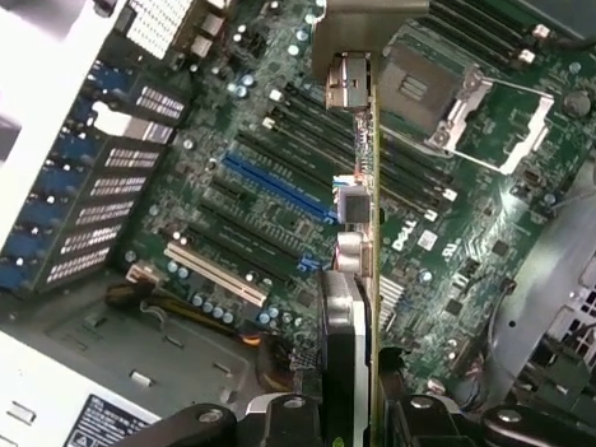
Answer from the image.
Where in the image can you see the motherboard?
column 259, row 161
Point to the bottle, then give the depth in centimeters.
Not in the image.
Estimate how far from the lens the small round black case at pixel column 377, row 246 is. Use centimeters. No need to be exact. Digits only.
Not found.
